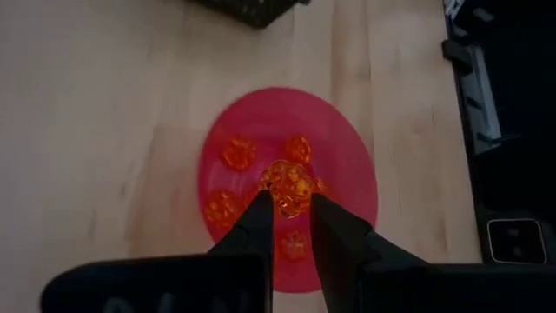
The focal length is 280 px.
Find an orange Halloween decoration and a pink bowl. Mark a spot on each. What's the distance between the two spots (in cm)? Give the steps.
Orange Halloween decoration: at (240, 149), depth ~ 19.2 cm
Pink bowl: at (276, 113), depth ~ 21.1 cm
Gap across the image ~ 3.7 cm
Depth gap = 21.1 - 19.2 = 1.9 cm
Straight-line distance = sqrt(gap across the image**2 + depth gap**2) = sqrt(3.7**2 + 1.9**2) = 4.2 cm
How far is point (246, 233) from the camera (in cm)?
7.2
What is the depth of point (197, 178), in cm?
17.9
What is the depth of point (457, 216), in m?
0.291
